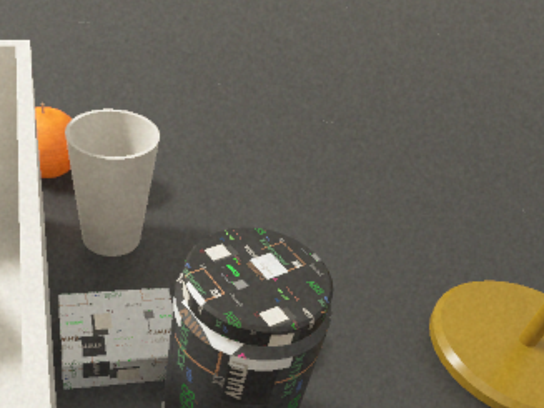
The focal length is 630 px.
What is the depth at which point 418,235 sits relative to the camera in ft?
2.14

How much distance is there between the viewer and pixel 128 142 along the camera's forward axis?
0.54 meters

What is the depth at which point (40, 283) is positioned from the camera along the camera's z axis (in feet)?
0.91

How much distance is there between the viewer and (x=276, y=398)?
0.35 metres

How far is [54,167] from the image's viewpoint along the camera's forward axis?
59.2 centimetres

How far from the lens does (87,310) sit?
45.4 centimetres

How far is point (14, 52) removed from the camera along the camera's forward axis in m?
0.46
